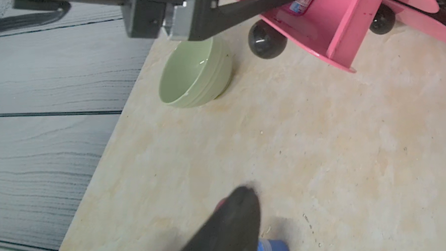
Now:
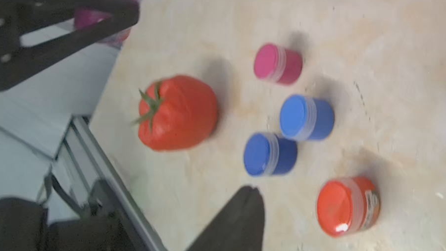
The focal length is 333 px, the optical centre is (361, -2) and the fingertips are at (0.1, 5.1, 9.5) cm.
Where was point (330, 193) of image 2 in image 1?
out of view
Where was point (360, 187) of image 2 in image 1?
out of view
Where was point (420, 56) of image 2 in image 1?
[350, 176]
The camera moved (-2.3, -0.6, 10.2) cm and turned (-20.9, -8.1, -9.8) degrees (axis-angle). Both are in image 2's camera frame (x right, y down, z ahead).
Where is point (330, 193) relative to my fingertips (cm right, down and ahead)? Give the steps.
Same point in image 1: out of view, so can't triangulate
Depth by eye: about 22.2 cm
Right of the camera: about -2.1 cm
Down from the camera: about 12.1 cm
From the fingertips = (right, down, depth) - fingertips = (-2.1, 12.1, 22.2) - (0.1, 5.1, 9.5) = (-2.2, 7.0, 12.7) cm
Between the fingers? no
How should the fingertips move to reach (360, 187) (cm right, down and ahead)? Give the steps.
Same point in image 1: out of view, so can't triangulate
Depth by eye: about 22.7 cm
Right of the camera: about 0.0 cm
Down from the camera: about 11.9 cm
From the fingertips = (right, down, depth) - fingertips = (0.0, 11.9, 22.7) - (0.1, 5.1, 9.5) = (-0.1, 6.8, 13.2) cm
Between the fingers? no
